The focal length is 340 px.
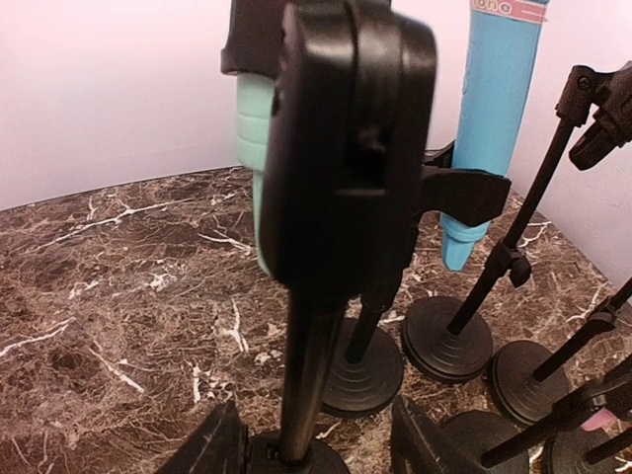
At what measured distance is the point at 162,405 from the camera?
268mm

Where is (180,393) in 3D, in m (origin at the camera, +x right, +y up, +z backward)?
(-0.119, -0.145, -0.280)

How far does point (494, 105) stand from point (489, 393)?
30.1 cm

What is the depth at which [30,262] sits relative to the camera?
37.0 centimetres

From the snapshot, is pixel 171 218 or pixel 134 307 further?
pixel 171 218

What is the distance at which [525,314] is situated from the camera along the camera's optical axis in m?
0.39

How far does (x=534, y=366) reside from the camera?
303mm

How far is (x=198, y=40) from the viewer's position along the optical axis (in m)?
0.45

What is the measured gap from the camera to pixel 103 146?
496 mm

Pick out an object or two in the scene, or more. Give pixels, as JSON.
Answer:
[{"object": "pole", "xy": [298, 386]}, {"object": "clip", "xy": [346, 148]}]

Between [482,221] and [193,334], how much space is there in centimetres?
29.0

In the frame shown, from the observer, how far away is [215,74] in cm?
49.7

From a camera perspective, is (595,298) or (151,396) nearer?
(151,396)

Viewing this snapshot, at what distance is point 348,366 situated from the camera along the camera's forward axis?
11.90 inches

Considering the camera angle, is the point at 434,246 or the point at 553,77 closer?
the point at 434,246

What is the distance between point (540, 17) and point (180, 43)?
1.641ft

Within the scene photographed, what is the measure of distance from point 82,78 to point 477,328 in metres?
0.66

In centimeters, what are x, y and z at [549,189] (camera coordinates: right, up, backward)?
(54.6, 11.1, -62.5)
